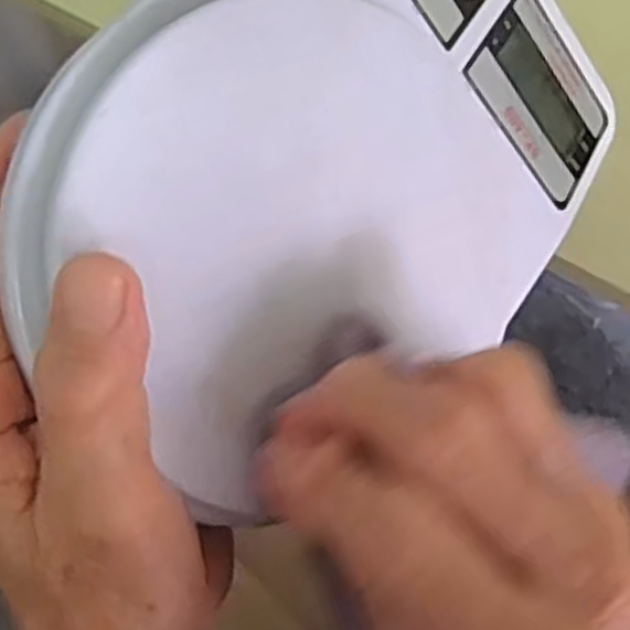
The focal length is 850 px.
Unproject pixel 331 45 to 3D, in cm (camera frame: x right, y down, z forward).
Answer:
(0.5, -7.4, 22.8)

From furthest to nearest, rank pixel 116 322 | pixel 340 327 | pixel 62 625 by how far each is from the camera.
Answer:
1. pixel 340 327
2. pixel 62 625
3. pixel 116 322

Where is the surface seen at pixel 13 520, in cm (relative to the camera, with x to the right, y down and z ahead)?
(-6.7, 4.5, 20.5)

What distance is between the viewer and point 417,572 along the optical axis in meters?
0.19

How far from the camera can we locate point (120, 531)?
0.20 m

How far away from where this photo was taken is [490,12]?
0.932 feet

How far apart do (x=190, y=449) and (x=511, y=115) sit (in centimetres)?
15.8

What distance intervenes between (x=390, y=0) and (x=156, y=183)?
3.99 inches

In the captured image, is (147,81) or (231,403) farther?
(231,403)

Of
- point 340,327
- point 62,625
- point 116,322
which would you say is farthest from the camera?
point 340,327

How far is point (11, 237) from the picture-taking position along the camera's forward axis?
0.687ft

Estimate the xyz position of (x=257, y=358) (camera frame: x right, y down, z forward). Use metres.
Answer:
(-0.015, 0.011, 0.234)

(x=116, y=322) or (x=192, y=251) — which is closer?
(x=116, y=322)

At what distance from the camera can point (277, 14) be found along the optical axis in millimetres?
218

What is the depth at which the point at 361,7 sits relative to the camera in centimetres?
23.4

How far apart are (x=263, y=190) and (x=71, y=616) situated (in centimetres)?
10.9

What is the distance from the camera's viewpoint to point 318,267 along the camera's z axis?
0.776 ft

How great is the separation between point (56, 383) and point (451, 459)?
87 mm

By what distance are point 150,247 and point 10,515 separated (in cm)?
6.7

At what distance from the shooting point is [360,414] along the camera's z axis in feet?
0.67

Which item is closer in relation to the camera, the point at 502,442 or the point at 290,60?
the point at 502,442

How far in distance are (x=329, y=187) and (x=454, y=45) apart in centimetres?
7.8

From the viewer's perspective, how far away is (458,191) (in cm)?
26.0
